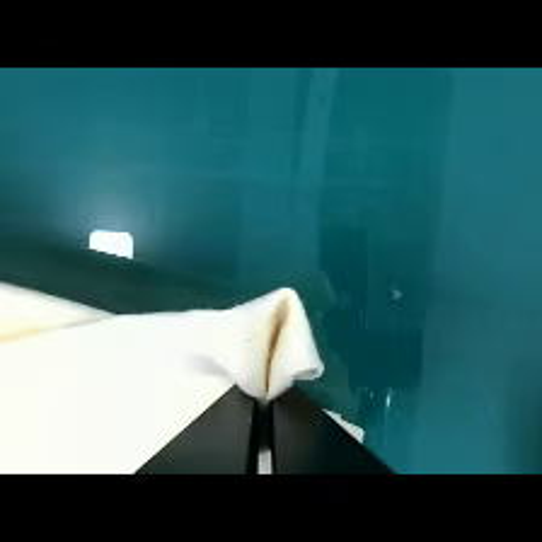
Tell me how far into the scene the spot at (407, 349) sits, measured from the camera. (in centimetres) I'd say 24.2 cm.
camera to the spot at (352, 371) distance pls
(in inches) About 9.7 in.
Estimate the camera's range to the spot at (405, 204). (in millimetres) Approximately 238 mm.
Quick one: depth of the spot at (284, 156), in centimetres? The spot at (284, 156) sits about 24.4 cm away.
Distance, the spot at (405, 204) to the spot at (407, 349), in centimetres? approx 6.3 cm
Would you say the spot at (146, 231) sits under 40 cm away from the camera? Yes.
